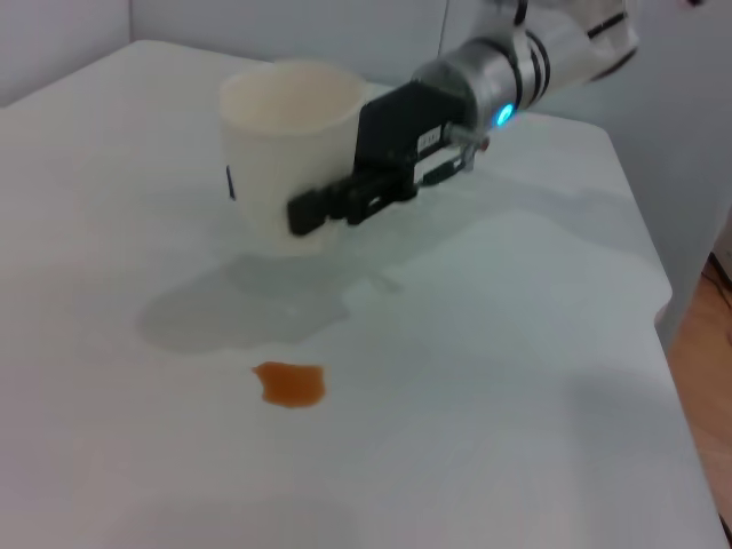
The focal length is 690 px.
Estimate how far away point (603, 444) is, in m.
0.374
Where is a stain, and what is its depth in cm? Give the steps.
Pixel: (293, 386)
Endpoints: (261, 383), (323, 388)
Apparent size = √((323 − 261)² + (388 − 383)²) = 62 px
Physical size ≈ 3.4 cm
Distance from the camera = focal length × physical size / apparent size = 690 × 3.4 / 62 = 37.8 cm
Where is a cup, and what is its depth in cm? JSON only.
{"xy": [270, 149], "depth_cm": 32.3}
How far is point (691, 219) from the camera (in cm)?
90.7
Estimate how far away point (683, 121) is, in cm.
84.2
